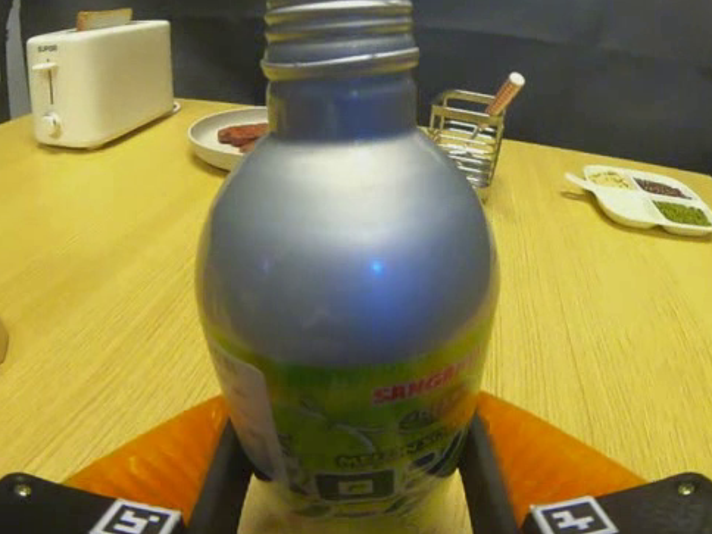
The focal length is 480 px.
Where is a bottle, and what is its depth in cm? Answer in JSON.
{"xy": [344, 243], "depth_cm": 7.3}
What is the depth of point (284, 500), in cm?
10.5
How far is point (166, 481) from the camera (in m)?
0.08
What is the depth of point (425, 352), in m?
0.08
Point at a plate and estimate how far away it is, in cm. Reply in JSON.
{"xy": [221, 155], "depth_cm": 47.9}
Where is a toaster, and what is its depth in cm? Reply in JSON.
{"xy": [96, 66], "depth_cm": 51.7}
